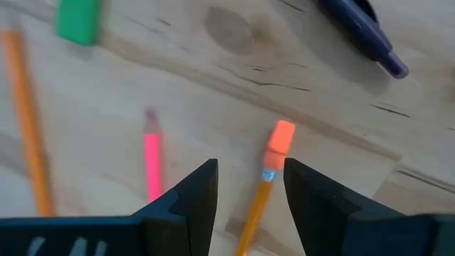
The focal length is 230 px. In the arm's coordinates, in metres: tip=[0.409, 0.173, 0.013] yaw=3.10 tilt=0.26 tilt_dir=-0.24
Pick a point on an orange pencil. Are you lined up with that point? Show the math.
Orange pencil: pixel (269, 165)
Where the gripper would land: (259, 153)
Offset right in the picture: about 0.006 m
Offset up in the picture: about -0.006 m
Picture right, in the arm's axes = (cos(yaw), sin(yaw)) = (cos(3.10), sin(3.10)) = (-0.999, 0.042)
Picture up, in the arm's axes = (-sin(yaw), cos(yaw)) = (-0.042, -0.999)
Move = offset right * picture right + offset up * picture up = 0.006 * (-0.999, 0.042) + (-0.006) * (-0.042, -0.999) = (-0.006, 0.006) m
Target = tip + move = (0.409, 0.173) + (-0.006, 0.006) = (0.403, 0.179) m
Length of the move = sqrt((-0.006)^2 + 0.006^2) = 0.008 m
Lined up (within 0.02 m)? 0.008 < 0.02, so yes
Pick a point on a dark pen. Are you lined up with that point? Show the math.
Dark pen: pixel (362, 32)
Where the gripper would land: (259, 153)
Offset right in the picture: about 0.041 m
Offset up in the picture: about 0.060 m
Picture right, in the arm's axes = (cos(yaw), sin(yaw)) = (cos(3.10), sin(3.10)) = (-0.999, 0.042)
Picture up, in the arm's axes = (-sin(yaw), cos(yaw)) = (-0.042, -0.999)
Move = offset right * picture right + offset up * picture up = 0.041 * (-0.999, 0.042) + 0.060 * (-0.042, -0.999) = (-0.043, -0.058) m
Target = tip + move = (0.409, 0.173) + (-0.043, -0.058) = (0.366, 0.115) m
Length of the move = sqrt((-0.043)^2 + (-0.058)^2) = 0.072 m
Lined up (within 0.02 m)? 0.072 >= 0.02, so no
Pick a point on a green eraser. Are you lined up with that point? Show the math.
Green eraser: pixel (80, 18)
Where the gripper would land: (259, 153)
Offset right in the picture: about -0.095 m
Offset up in the picture: about 0.069 m
Picture right, in the arm's axes = (cos(yaw), sin(yaw)) = (cos(3.10), sin(3.10)) = (-0.999, 0.042)
Picture up, in the arm's axes = (-sin(yaw), cos(yaw)) = (-0.042, -0.999)
Move = offset right * picture right + offset up * picture up = -0.095 * (-0.999, 0.042) + 0.069 * (-0.042, -0.999) = (0.092, -0.073) m
Target = tip + move = (0.409, 0.173) + (0.092, -0.073) = (0.501, 0.100) m
Length of the move = sqrt(0.092^2 + (-0.073)^2) = 0.117 m
Lined up (within 0.02 m)? 0.117 >= 0.02, so no
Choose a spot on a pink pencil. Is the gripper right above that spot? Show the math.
Pink pencil: pixel (151, 158)
Where the gripper would land: (259, 153)
Offset right in the picture: about -0.064 m
Offset up in the picture: about -0.009 m
Picture right, in the arm's axes = (cos(yaw), sin(yaw)) = (cos(3.10), sin(3.10)) = (-0.999, 0.042)
Picture up, in the arm's axes = (-sin(yaw), cos(yaw)) = (-0.042, -0.999)
Move = offset right * picture right + offset up * picture up = -0.064 * (-0.999, 0.042) + (-0.009) * (-0.042, -0.999) = (0.064, 0.006) m
Target = tip + move = (0.409, 0.173) + (0.064, 0.006) = (0.473, 0.179) m
Length of the move = sqrt(0.064^2 + 0.006^2) = 0.064 m
Lined up (within 0.02 m)? 0.064 >= 0.02, so no
